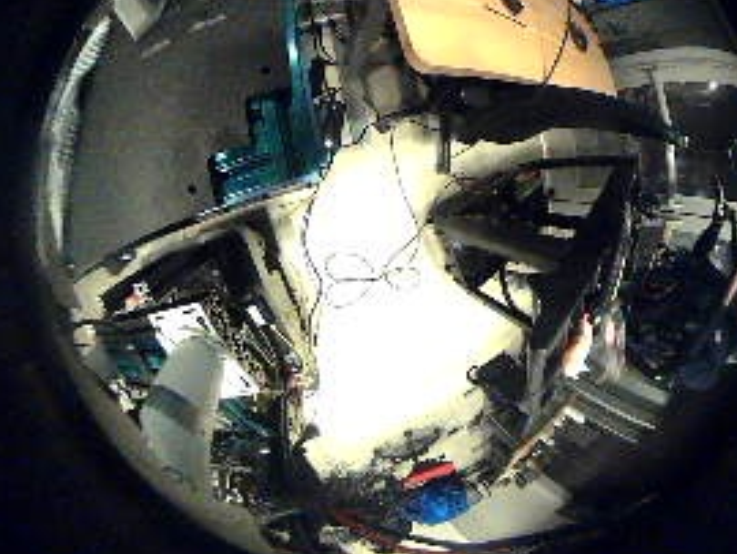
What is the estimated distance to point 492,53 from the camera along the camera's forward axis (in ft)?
0.480

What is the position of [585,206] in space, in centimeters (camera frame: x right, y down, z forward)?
(169.6, -41.6, 97.9)

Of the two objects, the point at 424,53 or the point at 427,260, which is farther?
the point at 427,260

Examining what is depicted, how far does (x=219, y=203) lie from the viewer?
171 millimetres

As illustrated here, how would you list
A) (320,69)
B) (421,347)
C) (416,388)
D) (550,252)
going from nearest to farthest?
1. (550,252)
2. (320,69)
3. (421,347)
4. (416,388)

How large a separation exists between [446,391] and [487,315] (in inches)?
33.44

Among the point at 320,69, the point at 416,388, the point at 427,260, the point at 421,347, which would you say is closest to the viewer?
the point at 320,69

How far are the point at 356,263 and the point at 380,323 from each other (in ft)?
1.425

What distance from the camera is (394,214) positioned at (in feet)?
3.413

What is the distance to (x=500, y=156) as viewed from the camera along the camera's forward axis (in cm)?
103.4

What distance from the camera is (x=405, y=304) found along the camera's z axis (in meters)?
1.293

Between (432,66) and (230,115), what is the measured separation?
244 millimetres

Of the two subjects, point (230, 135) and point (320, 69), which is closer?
point (230, 135)

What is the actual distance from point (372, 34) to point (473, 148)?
3.016 ft

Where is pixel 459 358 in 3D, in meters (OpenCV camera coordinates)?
(0.741, 0.746, 1.672)

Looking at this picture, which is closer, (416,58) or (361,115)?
(416,58)

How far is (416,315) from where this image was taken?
53.10 inches

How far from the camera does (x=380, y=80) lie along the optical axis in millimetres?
727

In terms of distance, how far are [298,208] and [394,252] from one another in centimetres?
54.7

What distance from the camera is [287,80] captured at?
0.426ft

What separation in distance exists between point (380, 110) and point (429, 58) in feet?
2.817

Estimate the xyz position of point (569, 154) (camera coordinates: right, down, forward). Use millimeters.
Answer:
(1637, -880, 944)

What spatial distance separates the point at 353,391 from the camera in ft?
4.910
